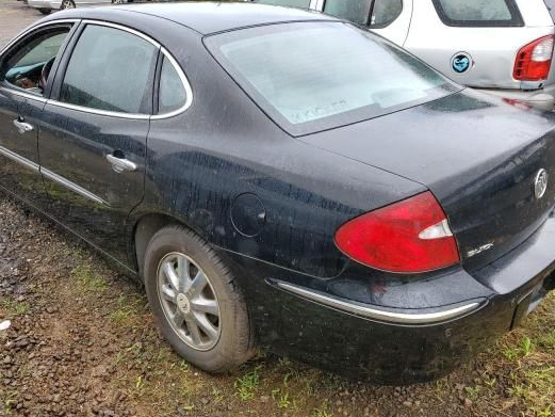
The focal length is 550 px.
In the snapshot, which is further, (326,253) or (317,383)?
(317,383)

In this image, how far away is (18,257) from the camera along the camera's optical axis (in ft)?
10.9

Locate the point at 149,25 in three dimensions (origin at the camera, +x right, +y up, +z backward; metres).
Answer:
(-0.58, 0.84, -2.53)

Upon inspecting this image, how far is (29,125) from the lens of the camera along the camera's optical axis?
3.01 metres

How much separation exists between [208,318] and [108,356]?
580mm

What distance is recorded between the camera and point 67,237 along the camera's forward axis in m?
3.53

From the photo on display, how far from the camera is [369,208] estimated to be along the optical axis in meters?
1.73

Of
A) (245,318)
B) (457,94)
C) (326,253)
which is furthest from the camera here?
(457,94)

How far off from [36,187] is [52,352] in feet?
3.54

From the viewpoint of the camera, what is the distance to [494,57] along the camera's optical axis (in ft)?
13.2

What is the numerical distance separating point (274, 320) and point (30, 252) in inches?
80.7

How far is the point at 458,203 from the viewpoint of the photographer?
179 cm

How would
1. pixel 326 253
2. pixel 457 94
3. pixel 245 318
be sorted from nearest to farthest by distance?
pixel 326 253 < pixel 245 318 < pixel 457 94

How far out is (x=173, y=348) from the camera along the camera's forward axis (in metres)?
2.52

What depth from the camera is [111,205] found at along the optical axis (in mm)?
2547

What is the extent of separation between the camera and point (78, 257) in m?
3.32

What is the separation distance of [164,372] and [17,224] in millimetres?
1908

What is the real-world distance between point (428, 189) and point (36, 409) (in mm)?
1763

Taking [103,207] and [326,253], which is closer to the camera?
[326,253]

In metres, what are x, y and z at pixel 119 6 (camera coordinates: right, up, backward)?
(-0.82, 1.05, -2.89)

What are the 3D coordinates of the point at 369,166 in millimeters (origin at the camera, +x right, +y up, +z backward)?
(297, 134, -1815)

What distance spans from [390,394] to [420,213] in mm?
951
